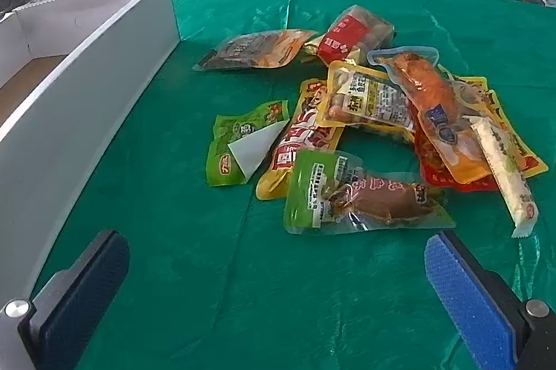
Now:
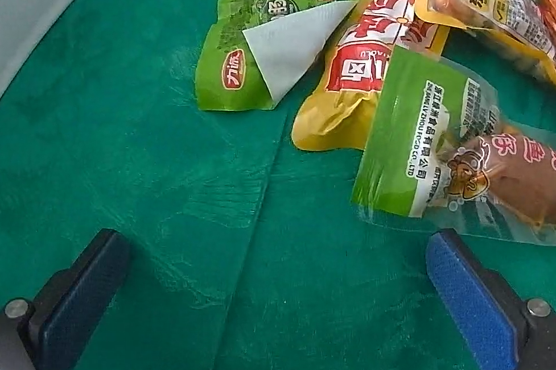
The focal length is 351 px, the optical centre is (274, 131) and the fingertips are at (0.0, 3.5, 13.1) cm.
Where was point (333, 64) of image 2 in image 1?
[274, 156]
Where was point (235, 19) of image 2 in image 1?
[224, 137]
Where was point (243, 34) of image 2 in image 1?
[228, 146]
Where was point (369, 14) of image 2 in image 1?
[293, 127]
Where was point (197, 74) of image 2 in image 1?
[206, 169]
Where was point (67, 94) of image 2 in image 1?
[129, 183]
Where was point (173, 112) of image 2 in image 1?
[195, 190]
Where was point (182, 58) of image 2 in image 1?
[197, 161]
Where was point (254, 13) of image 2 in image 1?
[234, 134]
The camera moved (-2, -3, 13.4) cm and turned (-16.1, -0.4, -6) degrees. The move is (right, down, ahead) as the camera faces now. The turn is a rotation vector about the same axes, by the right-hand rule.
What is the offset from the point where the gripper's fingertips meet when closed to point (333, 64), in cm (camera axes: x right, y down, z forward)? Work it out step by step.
Match in image 1: (274, 156)
Lens distortion: small
With the camera's turn undone = (274, 156) rotated by (16.1, 0.4, 6) degrees = (279, 56)
Disparity in x = 279 - 333 = -54 px
Pixels from centre = 279 - 274 = 5 px
Depth = (focal length * move right - pixels from centre * move ahead) / disparity = (351 * (-2) - 5 * 13.4) / (-54) = (-702 - 67) / (-54) = -769 / (-54) = 14.2 cm
Right of the camera = (x - centre x) * depth / focal length = (333 - 274) * 14.2 / 351 = 2.4 cm
Down from the camera = (y - centre y) * depth / focal length = (64 - 131) * 14.2 / 351 = -2.7 cm
From the fingertips = (right, down, depth) - fingertips = (2.4, -2.7, 14.2) - (0.0, 3.5, 13.1) = (2.4, -6.2, 1.1) cm
Would the fingertips close on that exact spot? no
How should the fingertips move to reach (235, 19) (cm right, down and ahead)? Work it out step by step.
Match in image 1: (224, 137)
Lens distortion: too large to triangulate
Depth: about 15.9 cm
Right of the camera: about -1.8 cm
Down from the camera: about -5.3 cm
From the fingertips = (right, down, depth) - fingertips = (-1.8, -5.3, 15.9) - (0.0, 3.5, 13.1) = (-1.8, -8.8, 2.8) cm
Would the fingertips close on that exact spot? no
